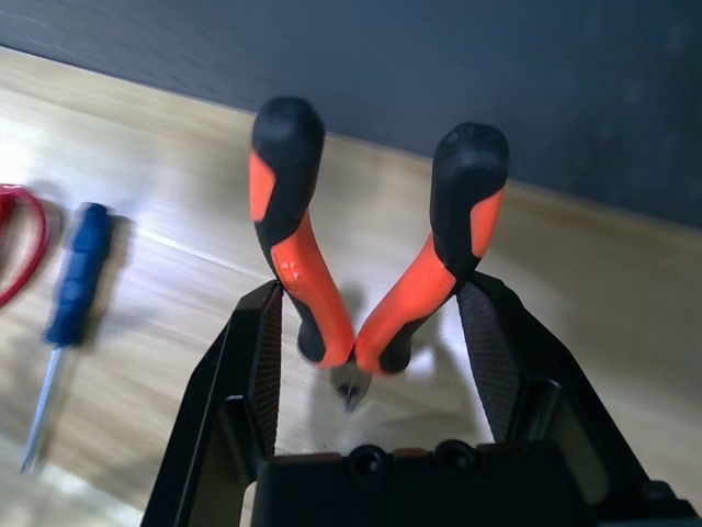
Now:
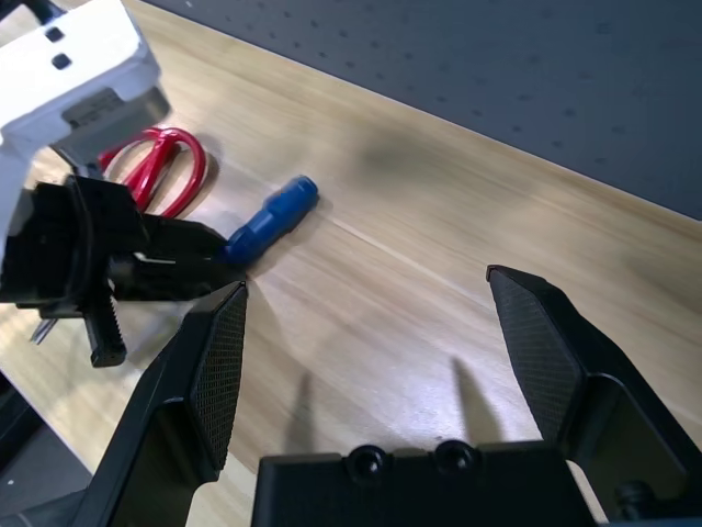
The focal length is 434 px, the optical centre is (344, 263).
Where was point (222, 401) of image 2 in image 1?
on the gripper
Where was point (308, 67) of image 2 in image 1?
[141, 85]
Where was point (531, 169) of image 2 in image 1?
[376, 161]
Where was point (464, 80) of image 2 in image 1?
[286, 87]
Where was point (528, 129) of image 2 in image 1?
[360, 124]
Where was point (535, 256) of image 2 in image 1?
[390, 251]
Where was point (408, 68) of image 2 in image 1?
[231, 80]
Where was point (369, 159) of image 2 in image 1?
[217, 179]
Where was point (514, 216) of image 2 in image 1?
[366, 214]
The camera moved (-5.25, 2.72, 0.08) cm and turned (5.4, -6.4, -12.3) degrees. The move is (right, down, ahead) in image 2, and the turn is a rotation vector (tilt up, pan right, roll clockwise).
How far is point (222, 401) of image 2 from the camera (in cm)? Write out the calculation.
In image 1: it moves with the camera, so can't triangulate
Depth by eye ≈ 9.7 cm
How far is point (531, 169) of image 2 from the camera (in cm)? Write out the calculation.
In image 1: (376, 161)
Lens distortion: small
With the camera's turn undone = (376, 161) rotated by (-5.4, 6.4, 12.3) degrees = (441, 216)
Parallax in x = 441 − 531 = -90 px
Pixels from centre = 441 − 344 = 97 px
Depth = (focal length × move right − pixels from centre × move ahead) / parallax = (434 × (-5.25) − 97 × 0.08) / (-90) = (-2278.5 − 7.76) / (-90) = -2286.26 / (-90) = 25.4 cm
